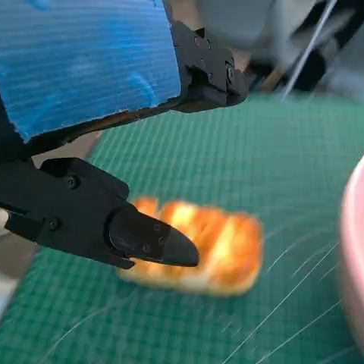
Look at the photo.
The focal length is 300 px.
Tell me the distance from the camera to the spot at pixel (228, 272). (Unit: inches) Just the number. 7.8
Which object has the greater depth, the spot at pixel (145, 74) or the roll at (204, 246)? roll at (204, 246)
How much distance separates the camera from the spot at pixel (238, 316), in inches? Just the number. 8.3
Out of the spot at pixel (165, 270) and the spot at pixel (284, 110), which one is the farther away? spot at pixel (284, 110)
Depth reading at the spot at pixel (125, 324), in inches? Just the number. 8.5
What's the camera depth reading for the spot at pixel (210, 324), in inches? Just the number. 8.2
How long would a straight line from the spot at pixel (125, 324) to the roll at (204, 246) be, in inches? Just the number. 3.3
